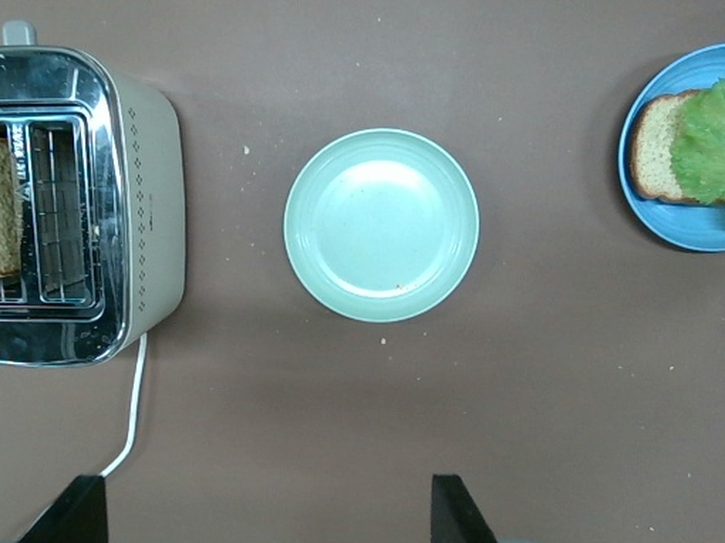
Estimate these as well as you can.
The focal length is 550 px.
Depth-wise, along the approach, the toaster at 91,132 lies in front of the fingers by 26.0 centimeters.
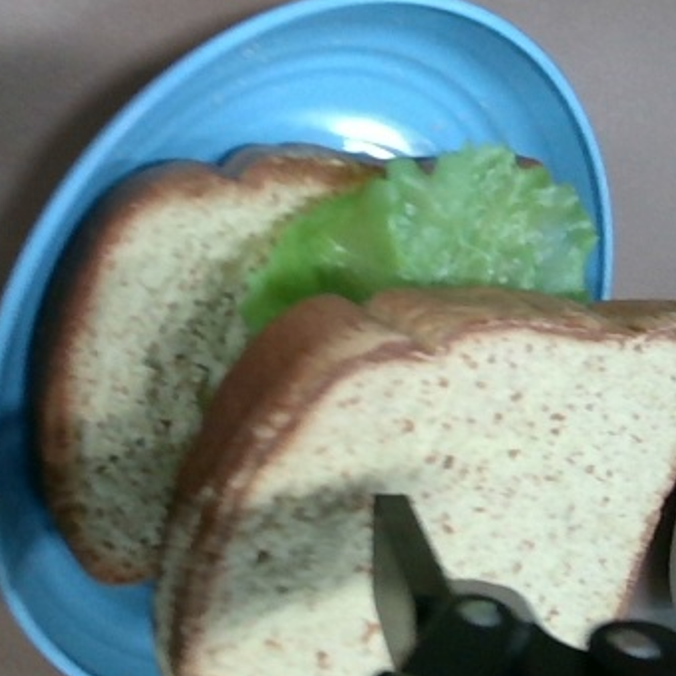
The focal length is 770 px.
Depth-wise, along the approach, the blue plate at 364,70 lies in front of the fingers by 4.6 centimeters.
